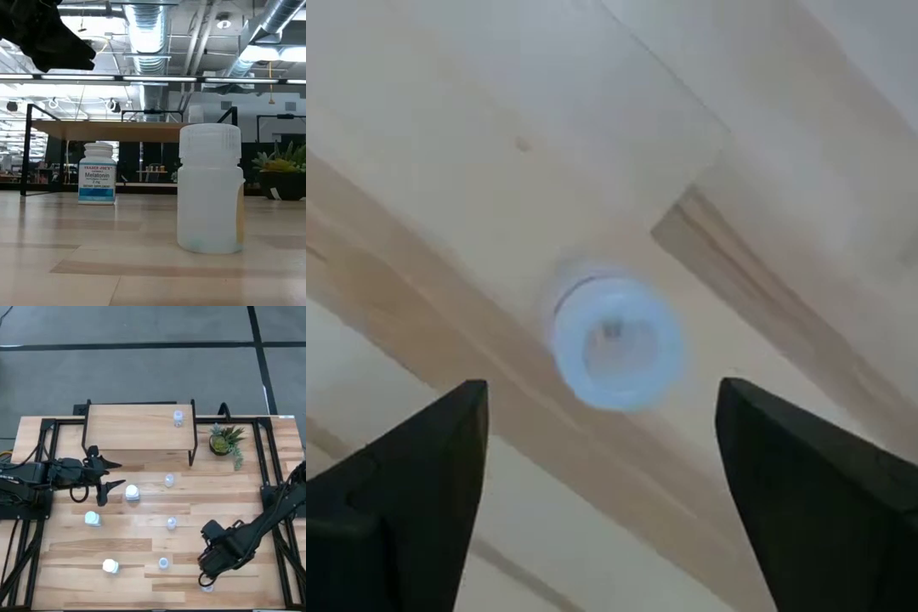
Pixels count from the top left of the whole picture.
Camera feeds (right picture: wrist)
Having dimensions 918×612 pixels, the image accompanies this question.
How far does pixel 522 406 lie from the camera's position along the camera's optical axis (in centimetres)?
20.5

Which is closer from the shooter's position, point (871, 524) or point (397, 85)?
point (871, 524)

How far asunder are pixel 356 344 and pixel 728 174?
14.4cm

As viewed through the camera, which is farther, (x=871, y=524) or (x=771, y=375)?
(x=771, y=375)

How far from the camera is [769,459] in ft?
0.287

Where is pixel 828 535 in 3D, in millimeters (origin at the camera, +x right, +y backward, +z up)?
(27, -73, -29)

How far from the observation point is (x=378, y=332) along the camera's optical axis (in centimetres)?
18.8

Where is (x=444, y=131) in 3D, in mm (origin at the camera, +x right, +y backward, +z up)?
(-55, -176, 57)

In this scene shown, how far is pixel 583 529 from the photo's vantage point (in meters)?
0.224

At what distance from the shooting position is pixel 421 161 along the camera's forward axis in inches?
6.94

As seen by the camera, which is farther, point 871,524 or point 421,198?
point 421,198

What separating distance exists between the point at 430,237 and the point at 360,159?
0.110 feet

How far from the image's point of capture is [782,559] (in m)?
0.085

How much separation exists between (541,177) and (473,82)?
0.037m

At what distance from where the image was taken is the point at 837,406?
0.231 m

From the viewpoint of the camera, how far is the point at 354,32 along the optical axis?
163 millimetres

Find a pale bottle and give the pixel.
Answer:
(614,342)

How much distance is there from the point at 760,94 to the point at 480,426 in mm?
154
